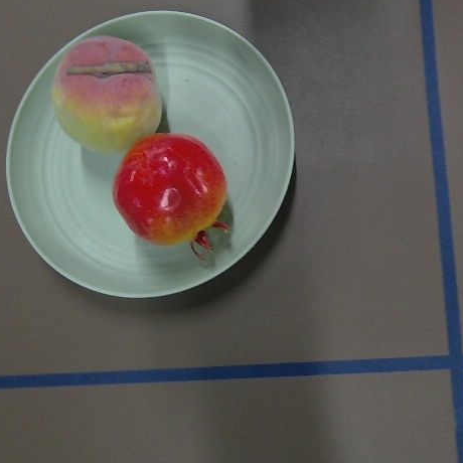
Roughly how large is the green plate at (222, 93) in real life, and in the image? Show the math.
Real size ≈ 22.2 cm
Opposite edges: (7, 153), (293, 153)
Apparent size = 293 − 7 = 286 px
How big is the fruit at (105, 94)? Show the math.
Real size ≈ 8.3 cm
Opposite edges: (91, 38), (119, 151)
Apparent size = √((119 − 91)² + (151 − 38)²) = 116 px
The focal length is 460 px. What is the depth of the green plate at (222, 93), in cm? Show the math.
Distance from the camera = focal length × real size / apparent size = 460 × 22.2 / 286 = 35.7 cm
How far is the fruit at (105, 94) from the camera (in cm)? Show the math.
Distance from the camera = focal length × real size / apparent size = 460 × 8.3 / 116 = 32.9 cm
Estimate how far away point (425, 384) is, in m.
0.342
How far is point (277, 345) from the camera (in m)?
0.356
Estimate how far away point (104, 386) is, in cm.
36.4
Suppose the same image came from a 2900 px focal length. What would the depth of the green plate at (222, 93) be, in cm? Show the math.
Distance from the camera = focal length × real size / apparent size = 2900 × 22.2 / 286 = 225.1 cm
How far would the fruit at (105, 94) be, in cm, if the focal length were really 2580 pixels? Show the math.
Distance from the camera = focal length × real size / apparent size = 2580 × 8.3 / 116 = 184.6 cm
